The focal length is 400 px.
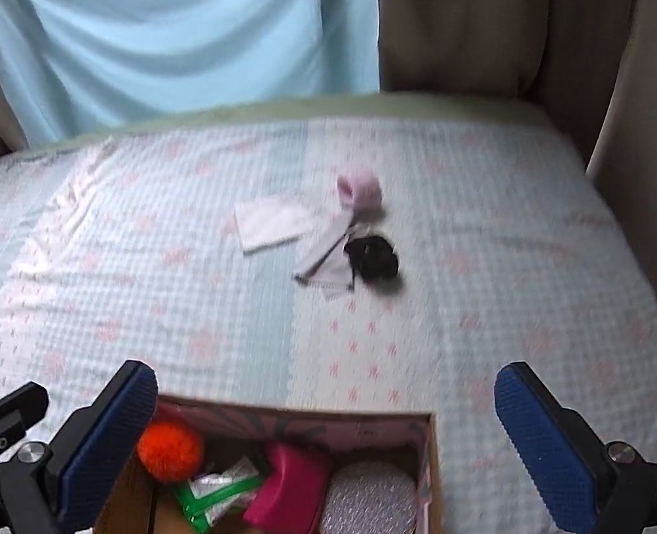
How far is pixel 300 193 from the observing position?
657 mm

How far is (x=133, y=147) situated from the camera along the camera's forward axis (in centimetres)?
79.1

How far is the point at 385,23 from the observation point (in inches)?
29.36

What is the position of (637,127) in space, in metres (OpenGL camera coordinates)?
(0.666, 0.290, -0.630)

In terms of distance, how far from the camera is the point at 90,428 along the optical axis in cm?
7.6

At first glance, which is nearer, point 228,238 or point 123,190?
point 228,238

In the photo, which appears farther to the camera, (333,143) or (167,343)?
(333,143)

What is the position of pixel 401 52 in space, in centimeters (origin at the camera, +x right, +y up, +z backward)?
(16.4, 47.5, -78.9)

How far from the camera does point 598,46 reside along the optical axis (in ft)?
2.056

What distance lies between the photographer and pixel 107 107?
1068 mm

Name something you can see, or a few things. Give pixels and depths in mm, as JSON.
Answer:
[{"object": "glittery silver disc", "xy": [369, 509], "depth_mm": 350}, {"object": "magenta pouch", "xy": [287, 489], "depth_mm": 337}, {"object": "orange pom-pom", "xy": [169, 450], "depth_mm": 352}, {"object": "green packet", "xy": [217, 496], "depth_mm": 347}, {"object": "pink roll", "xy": [359, 191], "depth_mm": 585}]

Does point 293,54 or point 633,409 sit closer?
point 633,409

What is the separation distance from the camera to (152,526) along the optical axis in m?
0.352

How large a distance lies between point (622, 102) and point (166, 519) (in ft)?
3.633

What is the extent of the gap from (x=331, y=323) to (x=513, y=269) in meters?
0.267

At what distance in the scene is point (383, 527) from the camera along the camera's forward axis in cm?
33.7

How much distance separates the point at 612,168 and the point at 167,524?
3.520 ft

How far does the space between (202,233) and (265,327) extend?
0.686 feet
